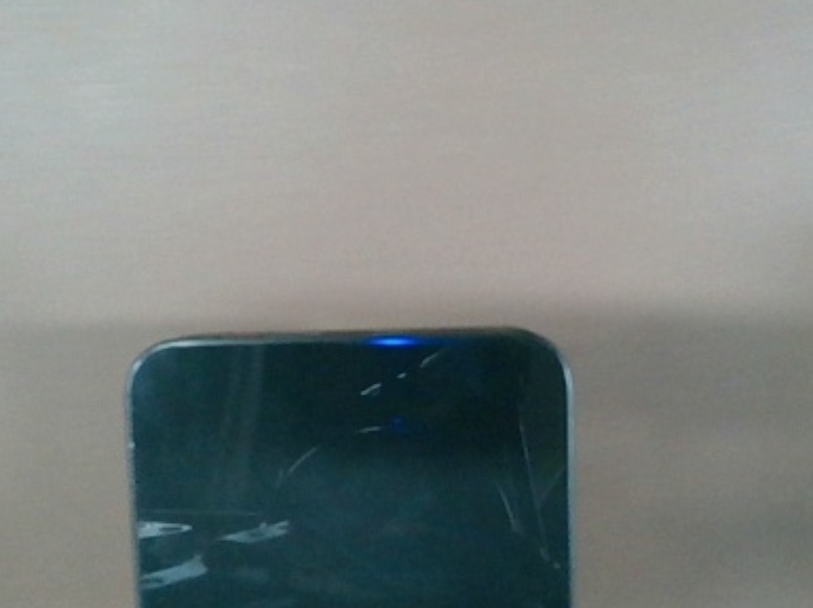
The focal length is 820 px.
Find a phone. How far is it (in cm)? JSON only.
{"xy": [351, 497], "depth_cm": 14.1}
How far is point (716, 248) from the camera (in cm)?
22.5
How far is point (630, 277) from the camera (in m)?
0.225
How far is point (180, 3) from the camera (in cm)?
20.4
